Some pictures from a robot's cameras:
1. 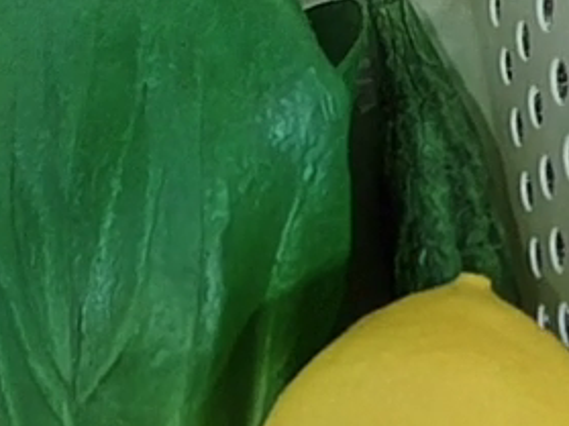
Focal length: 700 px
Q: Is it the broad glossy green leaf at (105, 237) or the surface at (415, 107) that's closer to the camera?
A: the broad glossy green leaf at (105, 237)
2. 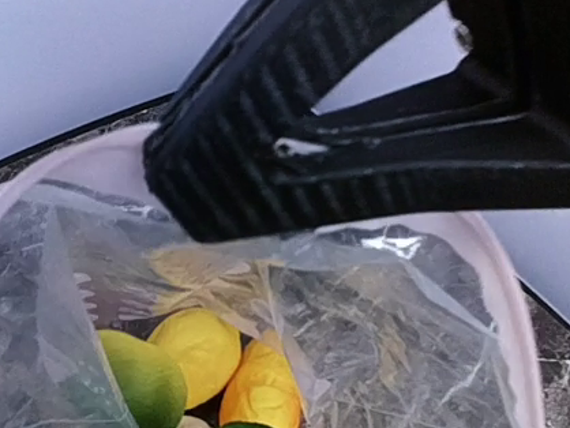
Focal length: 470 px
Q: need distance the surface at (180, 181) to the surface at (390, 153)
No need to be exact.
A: roughly 3 centimetres
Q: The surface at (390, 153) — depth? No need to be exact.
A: roughly 6 centimetres
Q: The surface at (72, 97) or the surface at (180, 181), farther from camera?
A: the surface at (72, 97)
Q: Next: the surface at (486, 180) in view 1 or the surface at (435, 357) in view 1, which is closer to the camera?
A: the surface at (435, 357) in view 1
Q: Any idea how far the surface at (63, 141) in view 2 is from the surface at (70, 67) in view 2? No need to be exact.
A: roughly 9 centimetres
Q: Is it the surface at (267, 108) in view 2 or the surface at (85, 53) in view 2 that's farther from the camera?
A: the surface at (85, 53) in view 2
